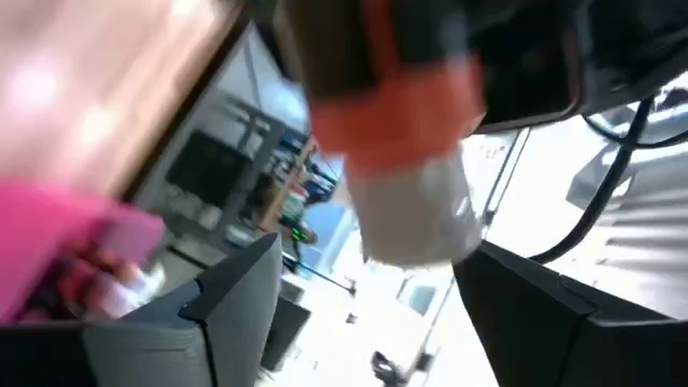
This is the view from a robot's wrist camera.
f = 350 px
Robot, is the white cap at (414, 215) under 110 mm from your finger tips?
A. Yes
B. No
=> A
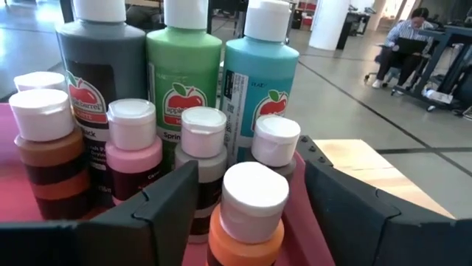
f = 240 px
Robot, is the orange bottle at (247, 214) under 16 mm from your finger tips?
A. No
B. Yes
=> A
